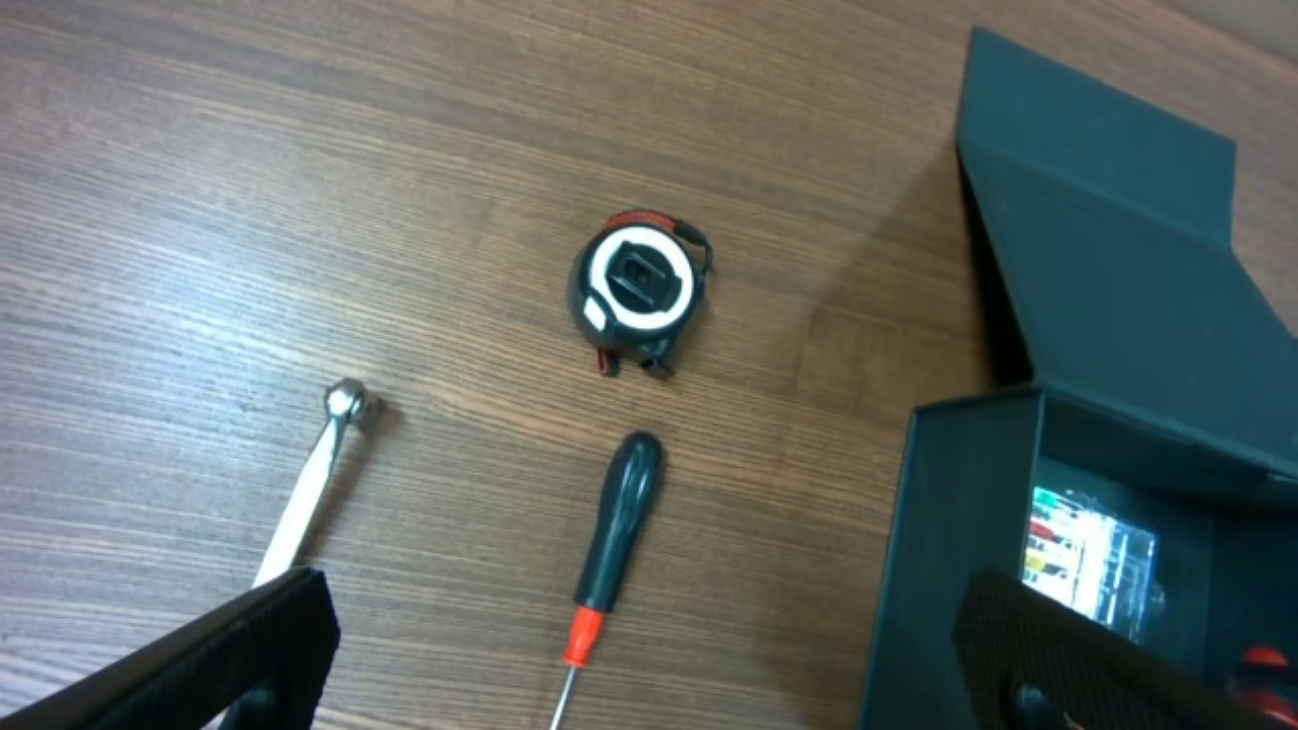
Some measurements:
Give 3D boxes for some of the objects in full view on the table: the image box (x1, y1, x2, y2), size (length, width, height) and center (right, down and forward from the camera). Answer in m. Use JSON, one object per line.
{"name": "tape measure", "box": [570, 209, 712, 377], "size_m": [0.084, 0.055, 0.038], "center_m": [-0.004, -0.037, 0.295]}

